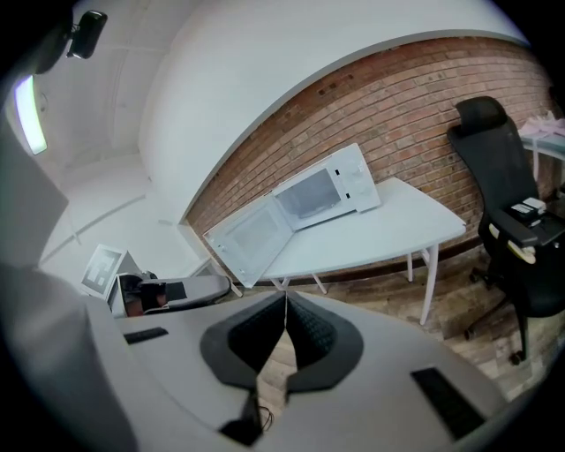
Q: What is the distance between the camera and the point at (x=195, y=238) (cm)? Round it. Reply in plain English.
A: Seen from the camera, the point at (x=195, y=238) lies at a depth of 195 cm.
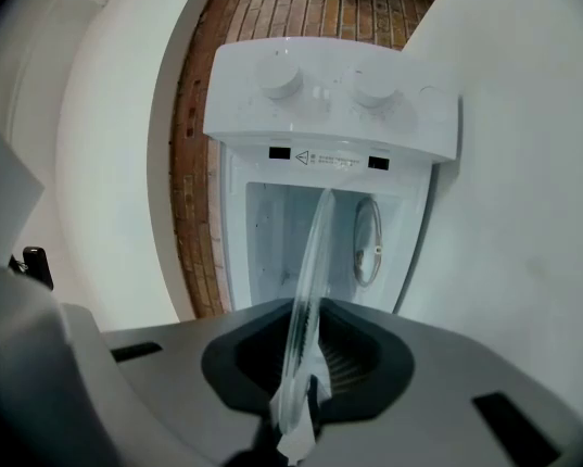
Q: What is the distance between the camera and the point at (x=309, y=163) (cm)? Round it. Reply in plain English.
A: Seen from the camera, the point at (x=309, y=163) lies at a depth of 16 cm.
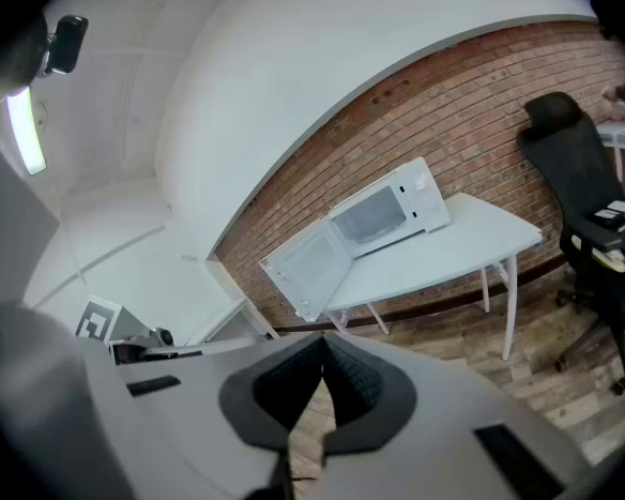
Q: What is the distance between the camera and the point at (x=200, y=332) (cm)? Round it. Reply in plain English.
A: Seen from the camera, the point at (x=200, y=332) lies at a depth of 157 cm.
